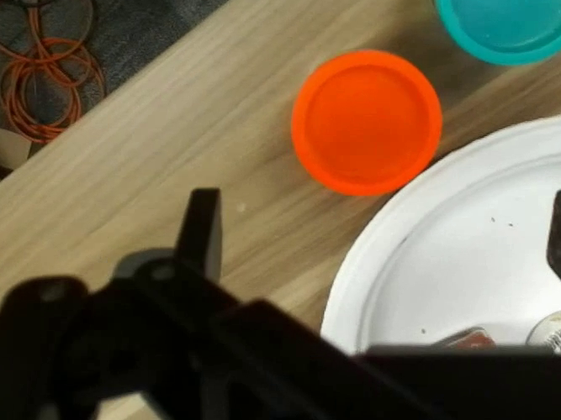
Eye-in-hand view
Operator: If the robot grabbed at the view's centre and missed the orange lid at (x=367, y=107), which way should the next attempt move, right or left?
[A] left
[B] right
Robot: B
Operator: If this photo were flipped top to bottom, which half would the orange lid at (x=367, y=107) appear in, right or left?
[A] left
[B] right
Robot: B
